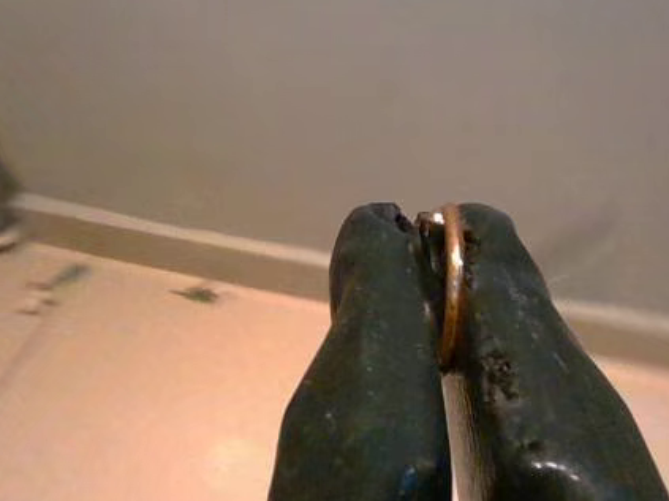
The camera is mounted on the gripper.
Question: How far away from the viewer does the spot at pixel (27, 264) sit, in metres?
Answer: 1.046 m, roughly.

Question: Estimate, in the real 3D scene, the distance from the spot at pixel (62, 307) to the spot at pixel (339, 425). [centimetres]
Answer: Best guess: 100.8 cm.

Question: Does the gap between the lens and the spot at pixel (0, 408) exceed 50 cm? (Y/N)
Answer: Y

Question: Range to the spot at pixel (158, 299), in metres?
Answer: Approximately 0.962 m.

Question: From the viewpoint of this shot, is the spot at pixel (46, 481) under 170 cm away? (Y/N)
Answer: Y

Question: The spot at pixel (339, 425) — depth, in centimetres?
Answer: I'd say 5.8 cm.

